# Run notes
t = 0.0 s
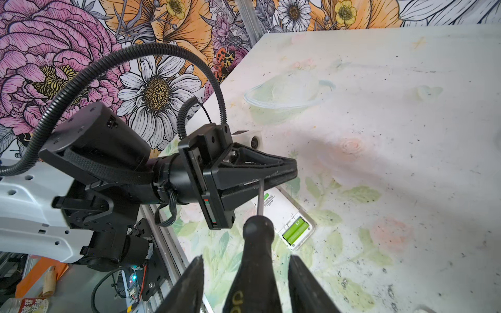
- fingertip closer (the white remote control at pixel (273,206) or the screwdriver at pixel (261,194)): screwdriver
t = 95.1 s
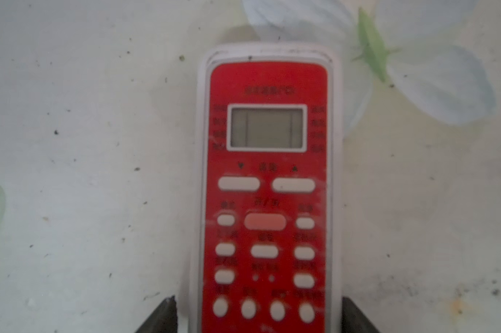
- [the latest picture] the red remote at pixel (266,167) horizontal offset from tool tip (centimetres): right 0.5
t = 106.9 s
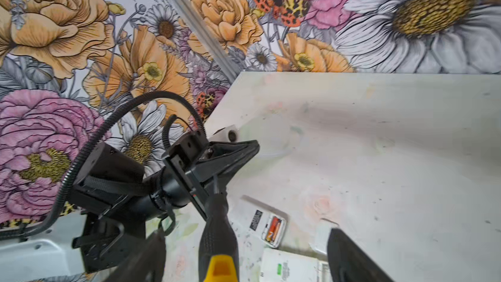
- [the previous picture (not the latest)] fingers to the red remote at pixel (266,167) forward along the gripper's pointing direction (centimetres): 1.5
